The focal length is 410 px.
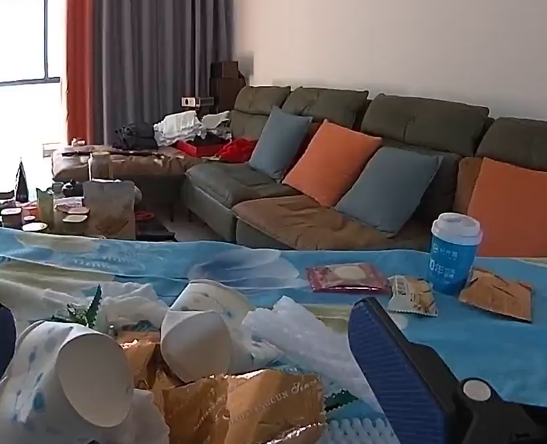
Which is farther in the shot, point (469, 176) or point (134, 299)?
point (469, 176)

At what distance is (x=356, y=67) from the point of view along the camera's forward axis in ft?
7.80

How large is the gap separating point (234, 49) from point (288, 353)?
4063mm

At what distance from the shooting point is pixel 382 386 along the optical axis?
0.302ft

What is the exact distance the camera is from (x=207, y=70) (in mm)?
3864

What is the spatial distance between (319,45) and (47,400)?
2871 millimetres

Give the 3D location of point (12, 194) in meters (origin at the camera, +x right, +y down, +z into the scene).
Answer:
(-0.955, -0.093, 1.296)

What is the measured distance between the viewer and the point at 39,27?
314.9cm

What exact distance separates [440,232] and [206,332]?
11.28 inches

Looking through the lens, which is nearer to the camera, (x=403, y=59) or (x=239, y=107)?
(x=403, y=59)

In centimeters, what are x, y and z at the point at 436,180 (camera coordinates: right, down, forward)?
(66.2, -15.3, 156.1)

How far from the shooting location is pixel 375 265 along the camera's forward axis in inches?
18.74

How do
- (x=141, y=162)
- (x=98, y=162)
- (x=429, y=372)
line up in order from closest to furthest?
(x=429, y=372) → (x=98, y=162) → (x=141, y=162)

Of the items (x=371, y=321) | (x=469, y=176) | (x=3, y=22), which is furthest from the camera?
(x=3, y=22)

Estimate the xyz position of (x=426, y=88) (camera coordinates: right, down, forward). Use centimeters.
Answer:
(80.7, -64.5, 191.6)

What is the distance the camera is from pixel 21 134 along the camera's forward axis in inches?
132.50

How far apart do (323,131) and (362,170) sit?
0.36 metres

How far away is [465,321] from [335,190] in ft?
5.08

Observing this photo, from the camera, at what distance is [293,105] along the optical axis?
259.6cm

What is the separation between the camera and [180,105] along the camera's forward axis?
3823 millimetres

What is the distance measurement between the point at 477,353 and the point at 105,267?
38.7cm

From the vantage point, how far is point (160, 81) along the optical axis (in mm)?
3663

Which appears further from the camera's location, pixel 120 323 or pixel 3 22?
pixel 3 22
